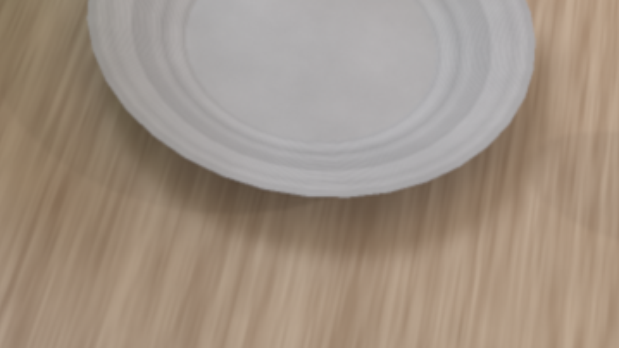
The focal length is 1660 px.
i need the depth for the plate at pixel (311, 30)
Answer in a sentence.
The camera is 28.5 in from the plate at pixel (311, 30).
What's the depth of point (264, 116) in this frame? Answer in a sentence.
Its depth is about 27.3 in.
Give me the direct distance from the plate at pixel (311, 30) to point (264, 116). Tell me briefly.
Just about 2.1 in.
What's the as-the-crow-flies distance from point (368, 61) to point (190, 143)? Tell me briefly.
approx 3.9 in
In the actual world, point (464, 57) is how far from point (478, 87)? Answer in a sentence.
It comes to 0.8 in.
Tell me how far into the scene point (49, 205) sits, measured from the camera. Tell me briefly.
Looks like 26.0 in.
